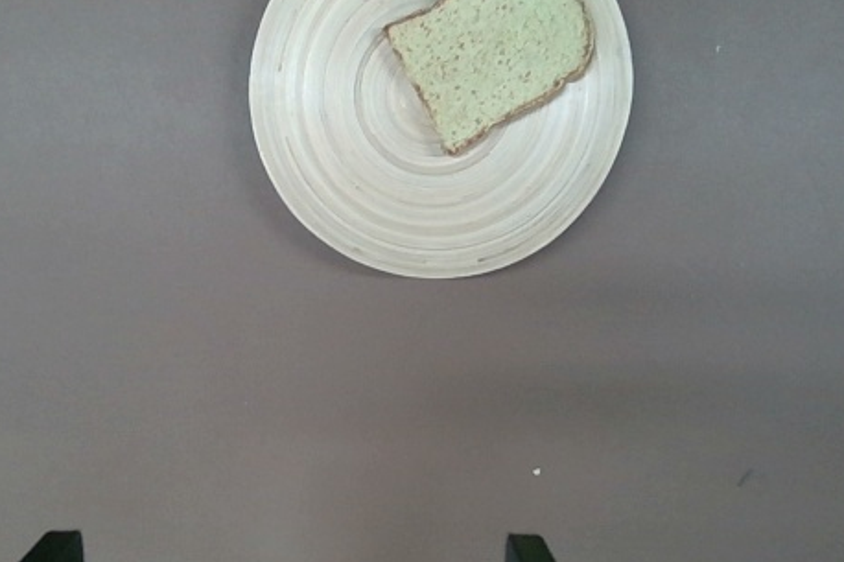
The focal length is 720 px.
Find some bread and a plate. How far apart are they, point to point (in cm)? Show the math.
Bread: at (504, 41), depth ≈ 56.4 cm
Plate: at (352, 155), depth ≈ 60.8 cm
Offset across the image ≈ 14.4 cm
Depth offset = 60.8 - 56.4 = 4.4 cm
Total distance = √(offset across the image² + depth offset²) = √(14.4² + 4.4²) = 15.1 cm
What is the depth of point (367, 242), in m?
0.620
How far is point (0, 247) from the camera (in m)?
0.643
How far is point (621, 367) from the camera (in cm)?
63.2
